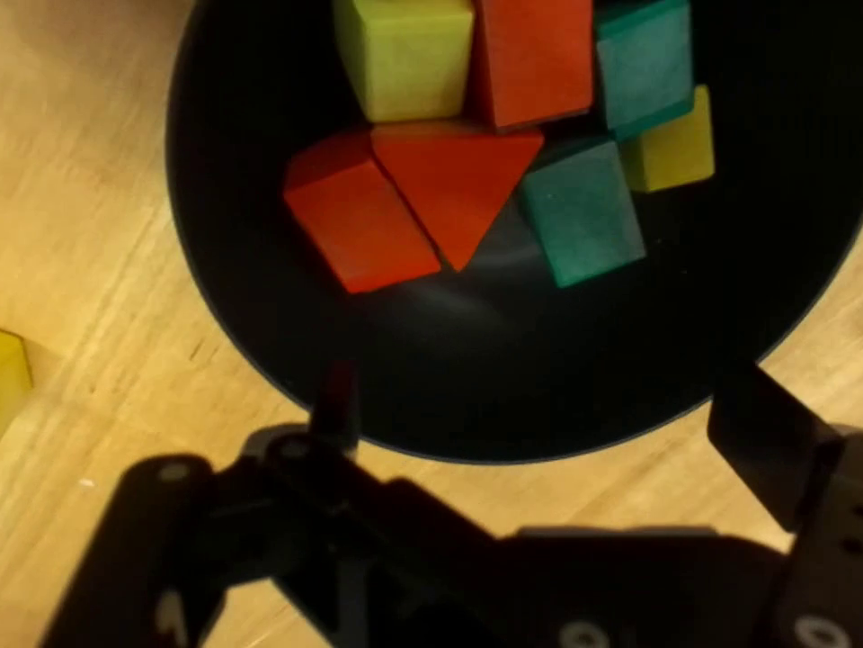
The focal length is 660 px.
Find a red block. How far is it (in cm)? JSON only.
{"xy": [342, 199], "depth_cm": 18.2}
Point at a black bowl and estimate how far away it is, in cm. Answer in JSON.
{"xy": [522, 372], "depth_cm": 22.2}
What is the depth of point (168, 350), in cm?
25.5
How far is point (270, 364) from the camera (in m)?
0.18
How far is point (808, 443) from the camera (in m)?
0.12
